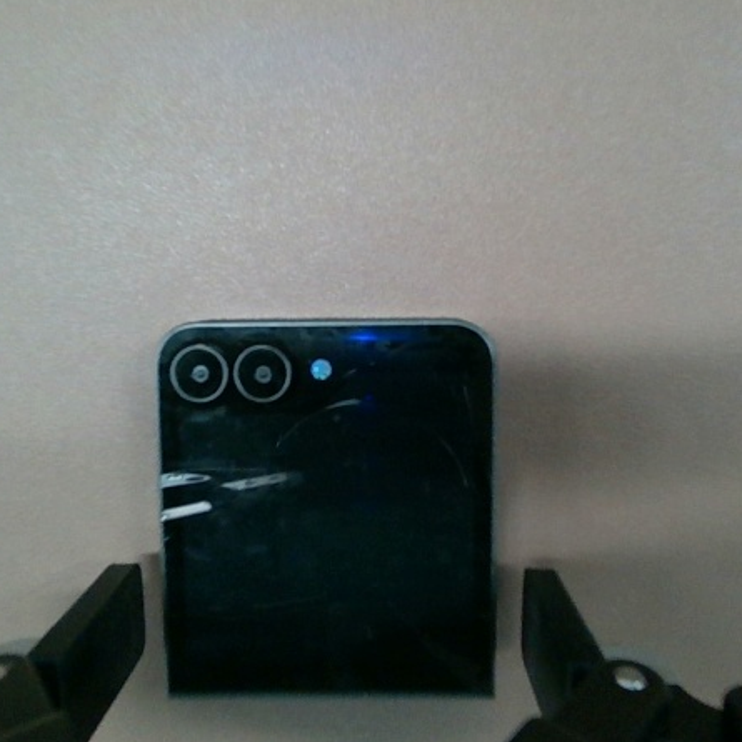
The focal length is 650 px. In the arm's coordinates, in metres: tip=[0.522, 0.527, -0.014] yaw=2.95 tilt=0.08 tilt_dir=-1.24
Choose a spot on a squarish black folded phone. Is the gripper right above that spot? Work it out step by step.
Squarish black folded phone: pixel (324, 507)
Spot straight below the gripper: (338, 584)
Error right in the picture ≈ 0.000 m
Error up in the picture ≈ 0.027 m
Picture right, in the arm's axes = (cos(yaw), sin(yaw)) = (cos(2.95), sin(2.95)) = (-0.982, 0.190)
Picture up, in the arm's axes = (-sin(yaw), cos(yaw)) = (-0.190, -0.982)
Move = error right × picture right + error up × picture up = 0.000 × (-0.982, 0.190) + 0.027 × (-0.190, -0.982) = (-0.005, -0.027) m
Target = tip + move = (0.522, 0.527) + (-0.005, -0.027) = (0.517, 0.500) m
Length of the move = √((-0.005)² + (-0.027)²) = 0.027 m
Lined up (within 0.02 m)? 0.027 ≥ 0.02, so no
